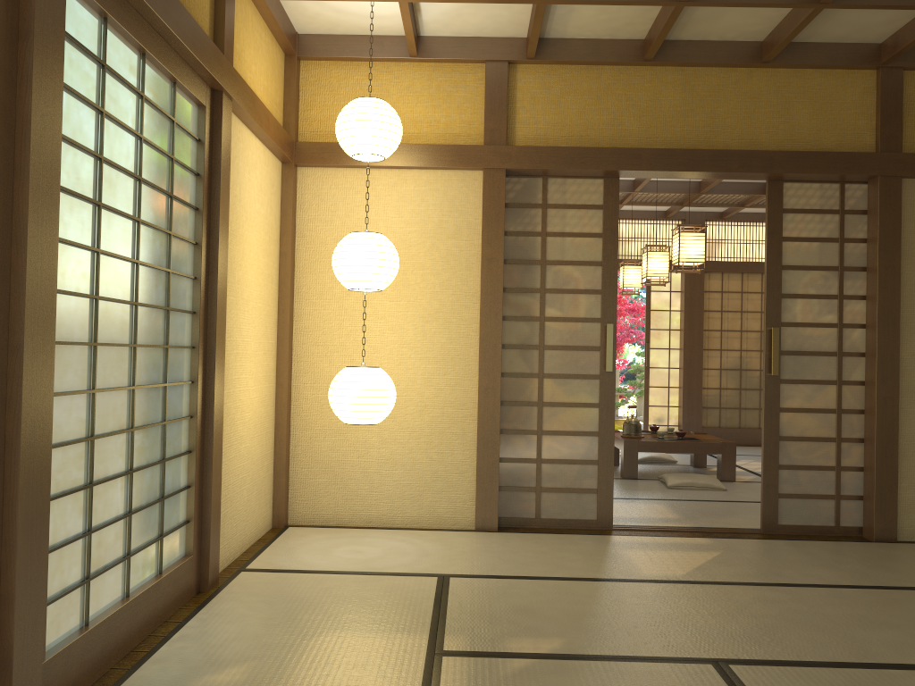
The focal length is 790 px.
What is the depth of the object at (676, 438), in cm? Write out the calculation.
Opposite edges: (652, 438), (698, 438)
Actual size ≈ 42.4 cm
Size in pixels = 698 - 652 = 46 px
Depth = focal length * actual size / size in pixels = 790 * 42.4 / 46 = 728.2 cm
